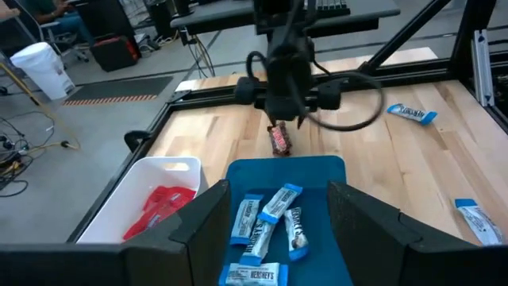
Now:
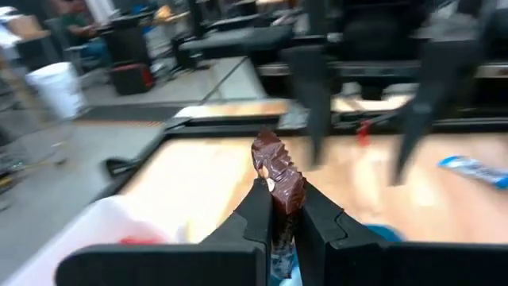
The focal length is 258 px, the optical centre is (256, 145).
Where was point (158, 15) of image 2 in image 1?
out of view
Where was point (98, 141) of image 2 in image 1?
[96, 120]
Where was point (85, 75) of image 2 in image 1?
[64, 53]
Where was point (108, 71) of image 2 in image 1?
[88, 46]
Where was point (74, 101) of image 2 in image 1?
[63, 81]
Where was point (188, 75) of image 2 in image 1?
[172, 43]
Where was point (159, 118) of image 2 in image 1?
[151, 91]
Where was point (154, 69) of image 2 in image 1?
[137, 40]
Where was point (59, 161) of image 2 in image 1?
[62, 142]
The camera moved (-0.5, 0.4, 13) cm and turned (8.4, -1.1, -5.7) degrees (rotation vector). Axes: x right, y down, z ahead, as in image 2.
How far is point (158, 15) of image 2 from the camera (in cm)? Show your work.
In image 1: out of view, so can't triangulate
Estimated depth ≈ 443.3 cm
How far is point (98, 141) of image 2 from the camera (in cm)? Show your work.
In image 1: (96, 120)
Lens distortion: small
With the camera's turn undone = (96, 120) rotated by (-8.4, 1.1, 5.7) degrees = (105, 143)
Parallax in x = 105 − 98 = 7 px, too small to triangulate
Estimated depth ≈ 268.1 cm
